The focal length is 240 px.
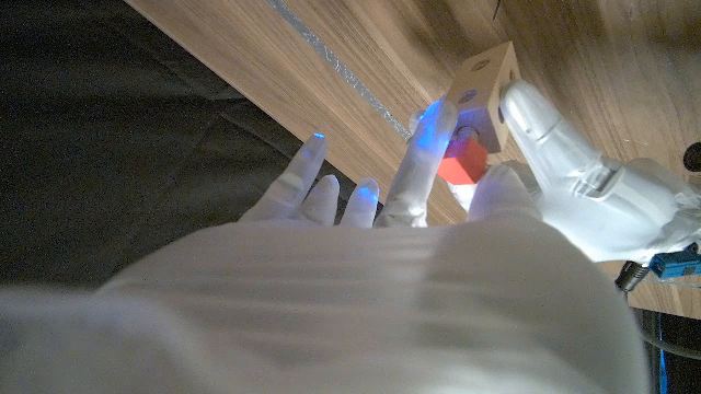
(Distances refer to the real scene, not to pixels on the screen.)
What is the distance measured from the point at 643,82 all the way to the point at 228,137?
0.605 meters

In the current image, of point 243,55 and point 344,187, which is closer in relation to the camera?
point 243,55

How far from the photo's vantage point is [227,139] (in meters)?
0.503

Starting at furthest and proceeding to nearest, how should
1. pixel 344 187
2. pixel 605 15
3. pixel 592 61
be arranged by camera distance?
pixel 344 187 > pixel 592 61 > pixel 605 15

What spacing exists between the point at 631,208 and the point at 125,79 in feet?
2.129

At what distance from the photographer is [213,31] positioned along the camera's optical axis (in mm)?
392

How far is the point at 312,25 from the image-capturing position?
316mm

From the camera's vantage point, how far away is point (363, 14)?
0.280m

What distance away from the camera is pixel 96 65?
0.398m

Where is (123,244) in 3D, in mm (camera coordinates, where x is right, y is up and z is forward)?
(-385, -60, 403)

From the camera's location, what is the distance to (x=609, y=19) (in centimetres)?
20.5

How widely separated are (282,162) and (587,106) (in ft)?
1.714

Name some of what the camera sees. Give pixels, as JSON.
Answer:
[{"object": "block", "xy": [482, 93]}, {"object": "screw", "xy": [462, 162]}]

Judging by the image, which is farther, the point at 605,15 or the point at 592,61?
the point at 592,61

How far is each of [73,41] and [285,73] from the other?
1.083 ft

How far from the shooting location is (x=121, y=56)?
415mm

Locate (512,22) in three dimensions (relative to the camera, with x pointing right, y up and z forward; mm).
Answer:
(151, 162, 233)

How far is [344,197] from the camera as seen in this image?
667mm
